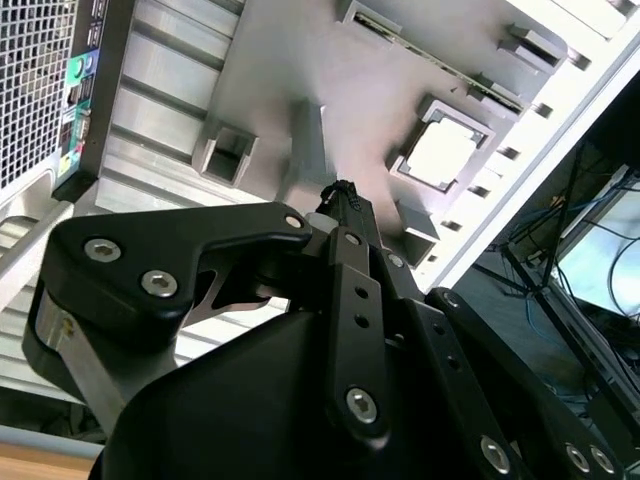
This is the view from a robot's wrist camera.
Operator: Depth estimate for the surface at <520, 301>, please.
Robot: 1581 mm
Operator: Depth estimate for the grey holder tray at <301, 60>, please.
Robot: 279 mm
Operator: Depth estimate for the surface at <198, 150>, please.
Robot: 314 mm
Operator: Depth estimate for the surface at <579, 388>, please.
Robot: 1931 mm
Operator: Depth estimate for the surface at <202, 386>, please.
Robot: 64 mm
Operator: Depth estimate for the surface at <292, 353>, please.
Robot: 79 mm
